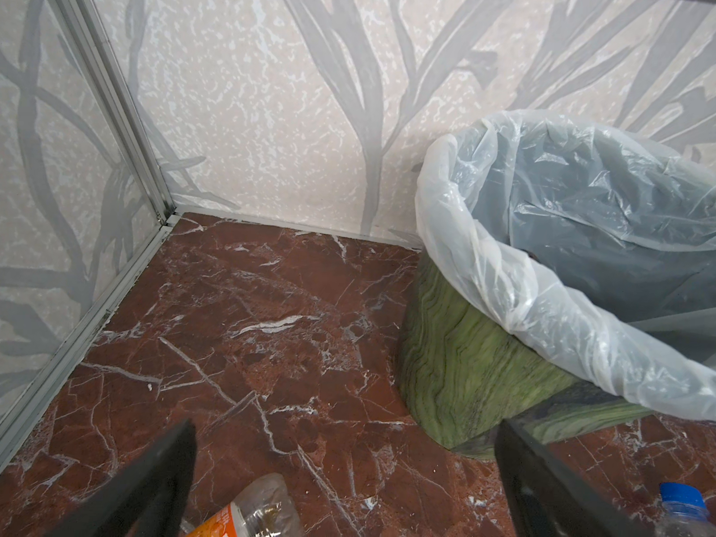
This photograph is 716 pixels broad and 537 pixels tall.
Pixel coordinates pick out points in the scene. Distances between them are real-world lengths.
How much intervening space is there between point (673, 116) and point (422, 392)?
17.78 inches

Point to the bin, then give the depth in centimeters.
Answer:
(465, 372), 23.7 centimeters

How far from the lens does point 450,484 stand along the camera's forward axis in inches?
13.05

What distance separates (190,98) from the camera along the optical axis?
17.01 inches

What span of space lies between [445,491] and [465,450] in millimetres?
45

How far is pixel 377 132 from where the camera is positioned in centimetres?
44.6

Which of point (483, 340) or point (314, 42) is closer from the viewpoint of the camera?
point (483, 340)

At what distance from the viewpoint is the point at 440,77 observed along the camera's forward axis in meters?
0.388

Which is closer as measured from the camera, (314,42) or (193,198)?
(314,42)

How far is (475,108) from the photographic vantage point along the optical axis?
0.410 m

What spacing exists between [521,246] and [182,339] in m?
0.441

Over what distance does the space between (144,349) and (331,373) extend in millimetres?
243

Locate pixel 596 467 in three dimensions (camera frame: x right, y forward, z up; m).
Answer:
(0.274, 0.361, -0.214)

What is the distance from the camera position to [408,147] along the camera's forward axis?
45.6 centimetres

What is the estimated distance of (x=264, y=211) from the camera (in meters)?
0.567

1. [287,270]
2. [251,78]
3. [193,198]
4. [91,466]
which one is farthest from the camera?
[193,198]

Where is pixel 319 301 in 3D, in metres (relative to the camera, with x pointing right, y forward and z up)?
(-0.059, 0.454, -0.047)

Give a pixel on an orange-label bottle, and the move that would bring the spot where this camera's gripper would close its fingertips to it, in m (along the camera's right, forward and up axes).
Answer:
(242, 511), offset (-0.093, 0.158, -0.142)

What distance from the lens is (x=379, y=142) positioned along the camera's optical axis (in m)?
0.456
